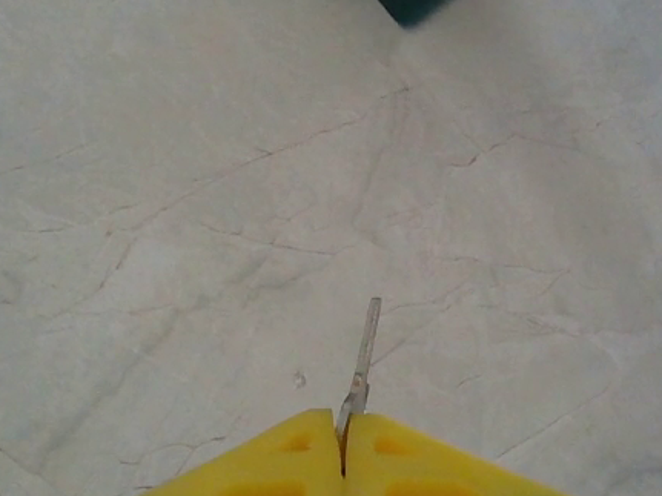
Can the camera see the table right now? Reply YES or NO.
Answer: YES.
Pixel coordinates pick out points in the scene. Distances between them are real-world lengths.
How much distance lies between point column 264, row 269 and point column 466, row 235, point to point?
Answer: Around 4.6 inches.
